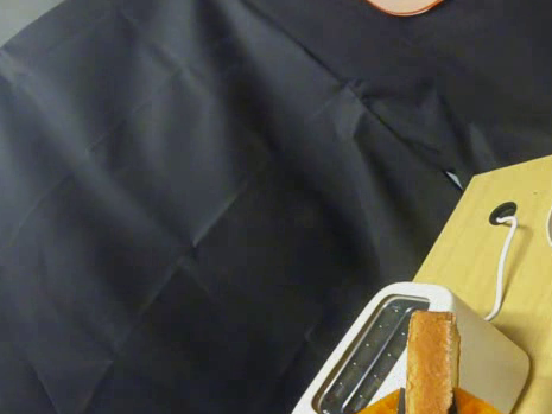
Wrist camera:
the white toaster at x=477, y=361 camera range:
27 centimetres
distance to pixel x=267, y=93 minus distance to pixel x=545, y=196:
62 centimetres
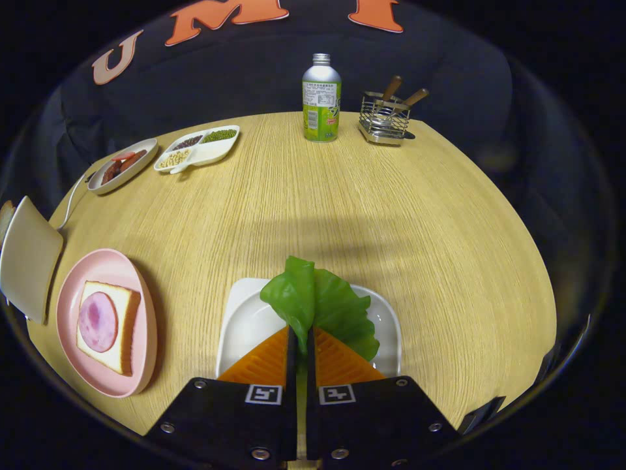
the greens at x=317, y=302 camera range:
14 centimetres
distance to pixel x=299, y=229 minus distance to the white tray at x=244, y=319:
6 centimetres
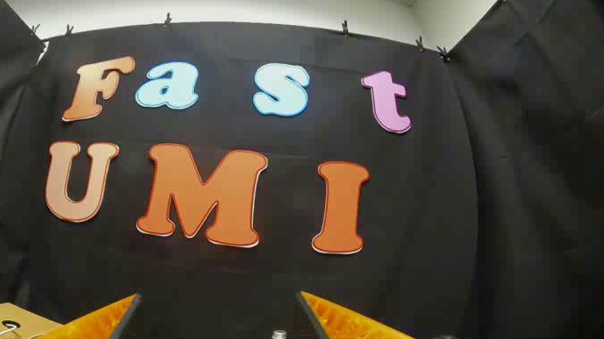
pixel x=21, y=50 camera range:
88 centimetres
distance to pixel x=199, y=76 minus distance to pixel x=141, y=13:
-39 centimetres
